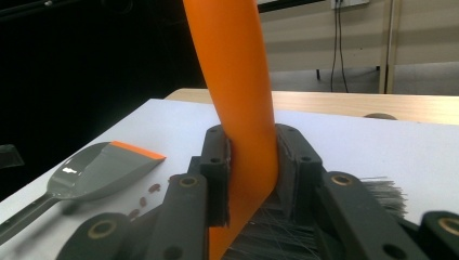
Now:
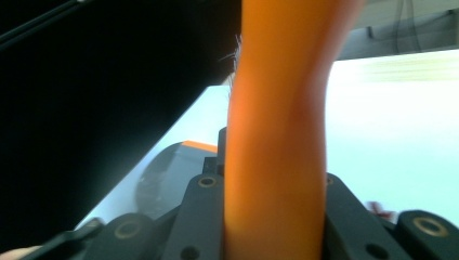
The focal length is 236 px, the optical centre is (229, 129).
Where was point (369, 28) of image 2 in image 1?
[318, 71]
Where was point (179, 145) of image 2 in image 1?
[106, 144]
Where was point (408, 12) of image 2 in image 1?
[341, 64]
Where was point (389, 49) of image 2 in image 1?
[327, 90]
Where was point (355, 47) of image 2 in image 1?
[305, 85]
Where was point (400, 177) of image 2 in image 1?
hidden
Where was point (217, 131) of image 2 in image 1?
[142, 135]
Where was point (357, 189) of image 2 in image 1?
hidden
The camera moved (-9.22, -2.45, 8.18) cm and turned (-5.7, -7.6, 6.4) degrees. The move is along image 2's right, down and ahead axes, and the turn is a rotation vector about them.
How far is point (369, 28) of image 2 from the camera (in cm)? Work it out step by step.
Same point in image 1: (318, 71)
Lens distortion: small
Without the rotation = (318, 71) rotated by (5.7, 7.6, -6.4) degrees = (350, 28)
Shift in x = 350 - 369 = -19 px
Pixels from centre = 350 - 229 = 121 px
Depth = (focal length * move right - pixels from centre * move ahead) / shift = (236 * (-9.22) - 121 * 8.18) / (-19) = (-2175.92 - 989.78) / (-19) = -3165.7 / (-19) = 166.6 cm
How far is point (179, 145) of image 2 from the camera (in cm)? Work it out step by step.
Same point in image 1: (106, 144)
Lens distortion: small
Without the rotation = (106, 144) rotated by (5.7, 7.6, -6.4) degrees = (145, 131)
Shift in x = 145 - 179 = -34 px
Pixels from centre = 145 - 229 = -84 px
Depth = (focal length * move right - pixels from centre * move ahead) / shift = (236 * (-9.22) - (-84) * 8.18) / (-34) = (-2175.92 - (-687.12)) / (-34) = -1488.8 / (-34) = 43.8 cm
